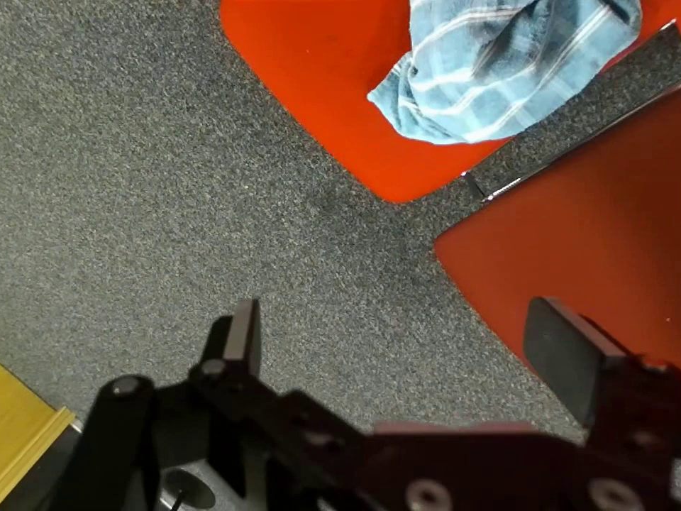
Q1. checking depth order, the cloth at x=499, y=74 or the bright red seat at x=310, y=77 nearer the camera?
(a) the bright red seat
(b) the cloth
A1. (b)

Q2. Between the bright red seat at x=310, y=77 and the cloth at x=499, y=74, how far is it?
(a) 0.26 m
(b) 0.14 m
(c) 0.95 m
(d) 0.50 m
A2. (a)

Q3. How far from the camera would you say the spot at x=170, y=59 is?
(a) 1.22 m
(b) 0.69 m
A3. (a)

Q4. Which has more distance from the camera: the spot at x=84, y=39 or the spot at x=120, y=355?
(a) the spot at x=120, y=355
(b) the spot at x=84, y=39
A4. (a)

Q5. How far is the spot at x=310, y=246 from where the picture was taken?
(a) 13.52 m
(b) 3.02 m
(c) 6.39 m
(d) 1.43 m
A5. (d)

